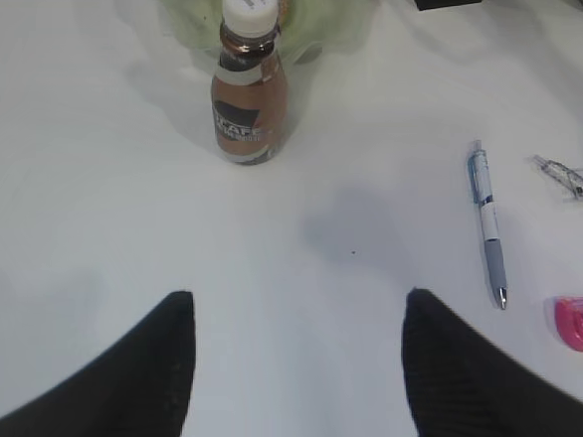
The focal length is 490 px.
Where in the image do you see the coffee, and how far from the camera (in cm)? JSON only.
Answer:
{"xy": [248, 84], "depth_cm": 31.8}

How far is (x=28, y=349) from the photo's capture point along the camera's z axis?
0.35 metres

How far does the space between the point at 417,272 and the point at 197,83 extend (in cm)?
25.4

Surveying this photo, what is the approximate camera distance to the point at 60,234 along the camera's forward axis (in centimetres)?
38.3

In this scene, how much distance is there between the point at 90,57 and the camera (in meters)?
0.44

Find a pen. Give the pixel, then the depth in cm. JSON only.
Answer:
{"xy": [487, 222], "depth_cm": 40.9}

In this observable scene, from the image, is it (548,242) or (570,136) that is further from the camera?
(570,136)

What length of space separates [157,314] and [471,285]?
0.34 meters

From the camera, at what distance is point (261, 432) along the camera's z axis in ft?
1.14

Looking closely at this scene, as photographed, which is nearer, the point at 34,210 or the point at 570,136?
the point at 34,210

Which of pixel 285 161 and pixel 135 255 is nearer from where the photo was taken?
pixel 135 255

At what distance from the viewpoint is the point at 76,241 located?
1.254 feet

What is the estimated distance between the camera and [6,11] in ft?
1.48

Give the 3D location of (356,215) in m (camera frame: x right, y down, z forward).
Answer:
(0.055, -0.003, 0.410)

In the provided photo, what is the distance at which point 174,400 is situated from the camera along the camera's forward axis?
10.2 centimetres

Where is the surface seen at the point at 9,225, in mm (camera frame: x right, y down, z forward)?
(-218, 6, 382)

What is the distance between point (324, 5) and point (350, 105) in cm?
11.4

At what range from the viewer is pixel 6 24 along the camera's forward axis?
44.6 centimetres

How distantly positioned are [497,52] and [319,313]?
31.8 centimetres

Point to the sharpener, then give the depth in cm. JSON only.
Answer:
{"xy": [581, 322], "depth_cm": 37.6}
